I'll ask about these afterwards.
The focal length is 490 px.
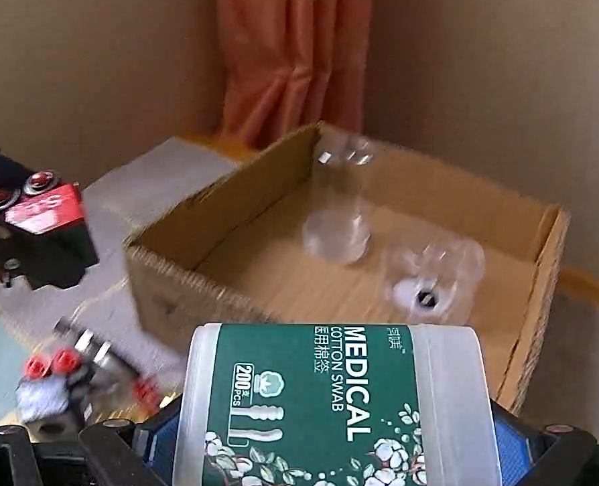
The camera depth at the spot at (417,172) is 447 mm.
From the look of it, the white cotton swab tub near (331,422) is 108 mm from the camera.
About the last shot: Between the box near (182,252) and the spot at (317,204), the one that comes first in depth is the box near (182,252).
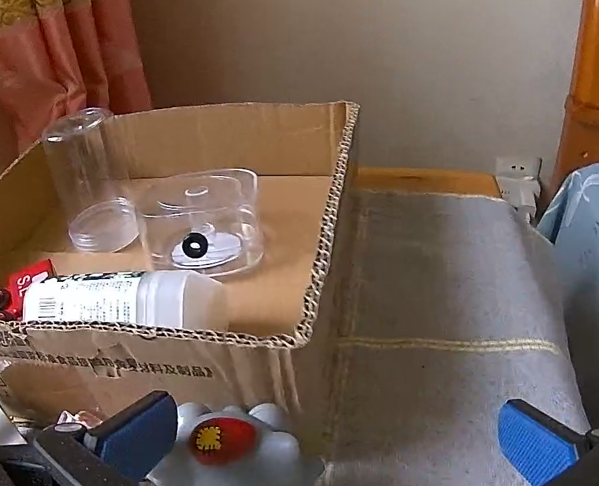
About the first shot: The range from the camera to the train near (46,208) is 196 mm.
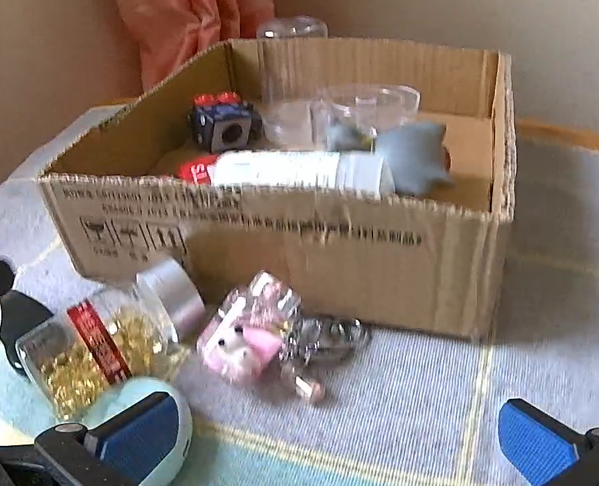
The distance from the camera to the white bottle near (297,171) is 228 mm.
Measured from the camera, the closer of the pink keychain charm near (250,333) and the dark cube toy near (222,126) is the pink keychain charm.
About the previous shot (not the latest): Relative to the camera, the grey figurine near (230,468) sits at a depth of 141 mm.
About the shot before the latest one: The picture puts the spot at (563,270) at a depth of 614 mm.
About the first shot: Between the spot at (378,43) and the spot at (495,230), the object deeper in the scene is the spot at (378,43).
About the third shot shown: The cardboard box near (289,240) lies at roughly 226 mm from the camera.
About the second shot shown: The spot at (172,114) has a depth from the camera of 385 mm.
